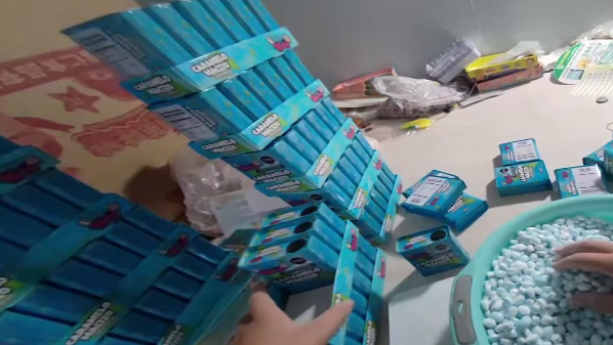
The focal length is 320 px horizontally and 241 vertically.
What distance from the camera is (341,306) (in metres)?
0.371

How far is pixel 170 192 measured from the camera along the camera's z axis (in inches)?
35.44

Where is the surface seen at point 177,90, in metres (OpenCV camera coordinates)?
(-0.120, -0.115, 0.443)

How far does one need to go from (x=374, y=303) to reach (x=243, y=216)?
0.398m

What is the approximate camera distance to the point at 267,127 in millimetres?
478

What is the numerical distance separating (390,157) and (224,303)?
0.529m

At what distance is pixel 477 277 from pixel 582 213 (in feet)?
0.573

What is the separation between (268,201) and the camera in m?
0.728

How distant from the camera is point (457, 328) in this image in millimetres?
287

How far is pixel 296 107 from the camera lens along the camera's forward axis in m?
0.526

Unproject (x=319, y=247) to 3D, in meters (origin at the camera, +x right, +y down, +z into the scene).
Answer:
(0.016, 0.119, 0.423)

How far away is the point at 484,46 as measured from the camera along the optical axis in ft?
2.966

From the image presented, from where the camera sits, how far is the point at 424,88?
92.4 cm

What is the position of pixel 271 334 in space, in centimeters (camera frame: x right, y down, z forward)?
(-2.6, 19.0, 33.5)

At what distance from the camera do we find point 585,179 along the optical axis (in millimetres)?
399
